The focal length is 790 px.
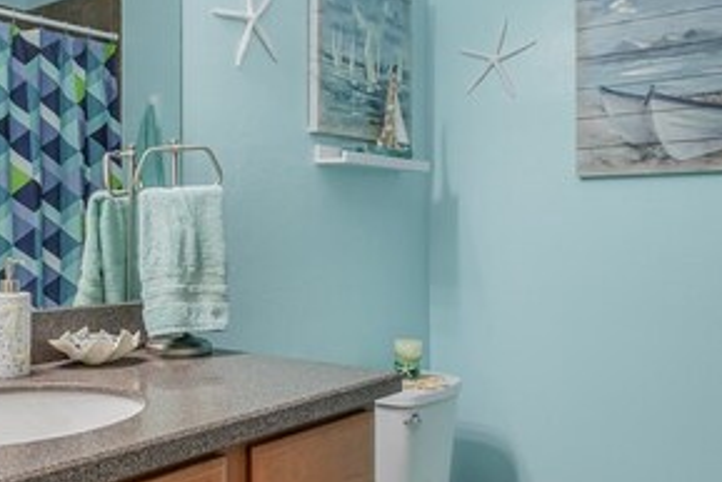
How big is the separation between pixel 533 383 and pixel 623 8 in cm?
109

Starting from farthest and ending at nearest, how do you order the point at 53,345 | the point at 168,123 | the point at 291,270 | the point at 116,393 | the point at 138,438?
the point at 291,270 → the point at 168,123 → the point at 53,345 → the point at 116,393 → the point at 138,438

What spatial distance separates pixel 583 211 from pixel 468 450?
0.83m

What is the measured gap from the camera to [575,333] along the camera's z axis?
7.91ft

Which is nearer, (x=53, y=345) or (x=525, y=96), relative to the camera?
(x=53, y=345)

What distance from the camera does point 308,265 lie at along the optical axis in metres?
2.11

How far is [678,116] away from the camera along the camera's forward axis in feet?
7.39

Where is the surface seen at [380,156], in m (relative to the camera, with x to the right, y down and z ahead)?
(0.04, -0.24, 2.28)

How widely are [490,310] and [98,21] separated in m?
1.50

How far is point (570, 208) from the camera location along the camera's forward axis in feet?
7.94

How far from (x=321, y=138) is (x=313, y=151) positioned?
0.06 meters

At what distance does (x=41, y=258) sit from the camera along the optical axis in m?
1.45

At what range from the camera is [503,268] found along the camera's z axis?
8.32ft

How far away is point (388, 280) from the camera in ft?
7.98

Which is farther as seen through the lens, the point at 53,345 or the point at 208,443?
the point at 53,345

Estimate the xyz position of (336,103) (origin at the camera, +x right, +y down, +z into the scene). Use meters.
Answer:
(-0.08, -0.37, 2.17)

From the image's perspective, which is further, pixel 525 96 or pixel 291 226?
pixel 525 96

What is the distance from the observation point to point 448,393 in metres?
2.19

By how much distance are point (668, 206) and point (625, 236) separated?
13cm

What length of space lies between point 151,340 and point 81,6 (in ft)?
2.27

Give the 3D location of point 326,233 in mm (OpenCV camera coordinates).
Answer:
(-105, -17, 2177)

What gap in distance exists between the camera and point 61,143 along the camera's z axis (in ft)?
4.96

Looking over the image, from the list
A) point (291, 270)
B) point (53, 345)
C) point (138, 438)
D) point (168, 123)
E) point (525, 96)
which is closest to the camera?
point (138, 438)
